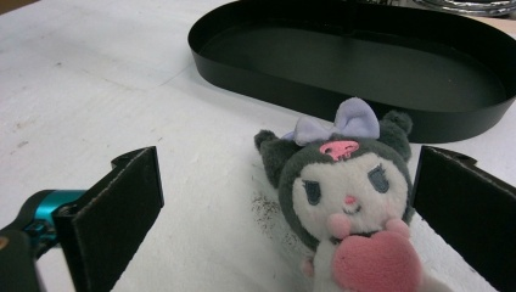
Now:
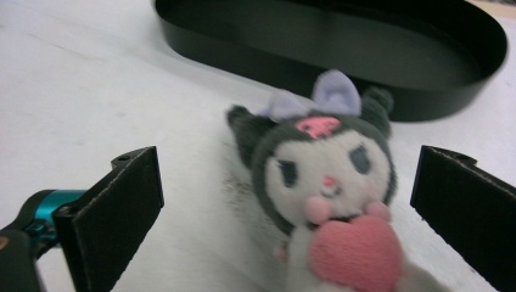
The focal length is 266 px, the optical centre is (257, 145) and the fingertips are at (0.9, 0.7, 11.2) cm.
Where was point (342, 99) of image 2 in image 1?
[362, 123]
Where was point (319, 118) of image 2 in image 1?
[340, 141]
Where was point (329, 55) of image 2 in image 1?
[349, 80]
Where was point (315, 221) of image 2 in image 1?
[338, 236]
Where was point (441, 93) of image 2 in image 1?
[463, 114]
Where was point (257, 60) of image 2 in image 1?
[282, 88]
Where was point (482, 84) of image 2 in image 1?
[507, 104]
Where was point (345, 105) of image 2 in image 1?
[364, 129]
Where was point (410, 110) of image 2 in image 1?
[432, 131]
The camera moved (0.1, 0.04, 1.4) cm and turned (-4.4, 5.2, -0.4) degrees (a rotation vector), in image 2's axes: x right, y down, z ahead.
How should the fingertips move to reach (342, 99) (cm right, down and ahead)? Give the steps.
Same point in image 1: (362, 123)
Lens distortion: small
With the camera's turn undone = (362, 123) rotated by (4.4, -5.2, 0.4) degrees = (336, 104)
Parallax in x = 336 - 342 = -6 px, too small to triangulate
Depth ≈ 13.2 cm
Right of the camera = (x - centre x) × depth / focal length = (342 - 257) × 13.2 / 266 = 4.2 cm
Down from the camera = (y - centre y) × depth / focal length = (99 - 145) × 13.2 / 266 = -2.3 cm
Offset = (right, down, depth) - fingertips = (4.2, -2.3, 13.2) - (0.9, 0.7, 11.2) = (3.3, -3.0, 2.0) cm
Would closing now pinch that exact spot? no
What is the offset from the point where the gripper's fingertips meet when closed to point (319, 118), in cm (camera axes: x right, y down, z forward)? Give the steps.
Same point in image 1: (340, 141)
Lens distortion: small
With the camera's turn undone = (340, 141) rotated by (4.4, -5.2, 0.4) degrees = (315, 121)
Parallax in x = 315 - 319 = -4 px, too small to triangulate
Depth ≈ 12.1 cm
Right of the camera = (x - centre x) × depth / focal length = (319 - 257) × 12.1 / 266 = 2.8 cm
Down from the camera = (y - centre y) × depth / focal length = (118 - 145) × 12.1 / 266 = -1.2 cm
Offset = (right, down, depth) - fingertips = (2.8, -1.2, 12.1) - (0.9, 0.7, 11.2) = (1.9, -1.9, 0.9) cm
Would closing now pinch that exact spot? maybe
